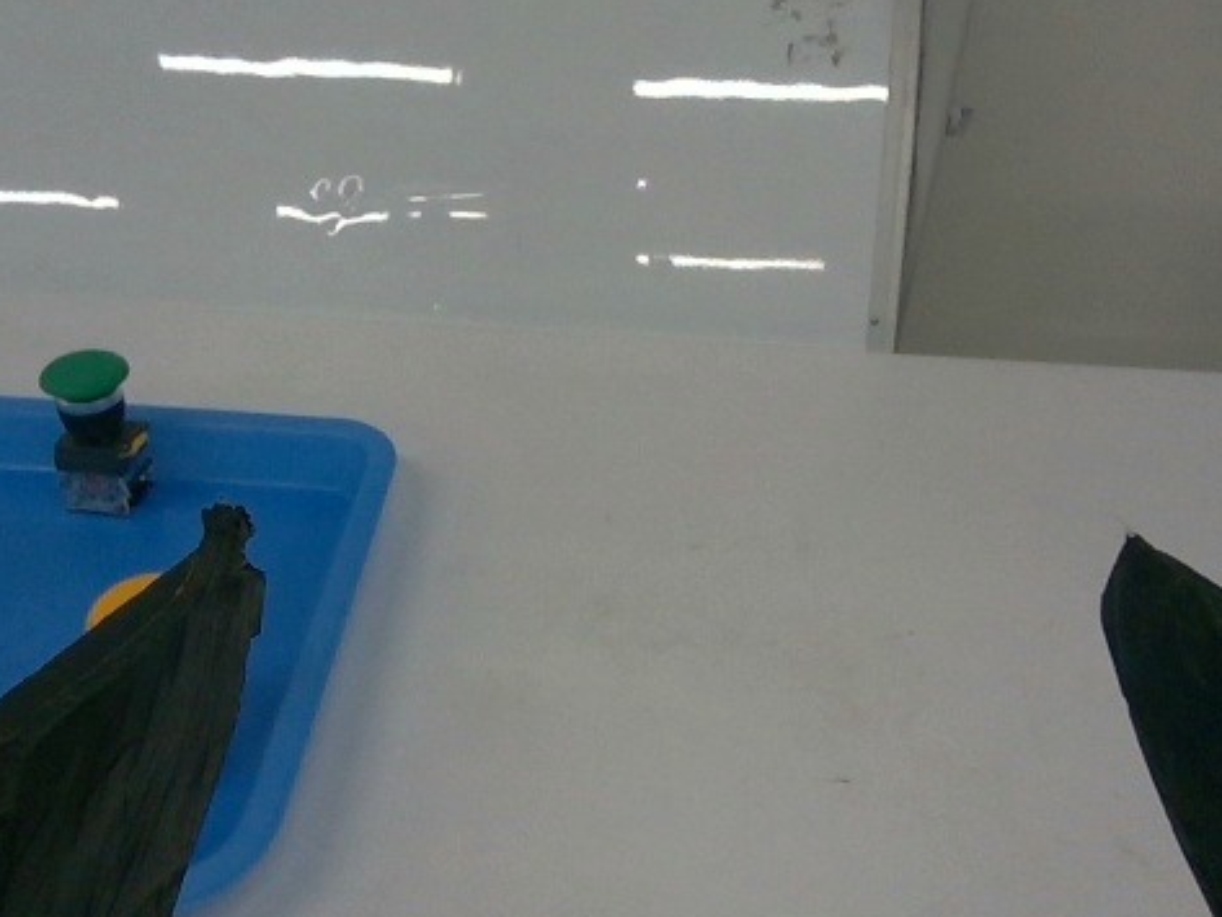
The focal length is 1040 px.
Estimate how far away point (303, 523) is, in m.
0.502
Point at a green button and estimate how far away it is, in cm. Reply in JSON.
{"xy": [81, 378], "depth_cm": 46.9}
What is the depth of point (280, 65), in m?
0.684
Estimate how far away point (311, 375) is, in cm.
62.6
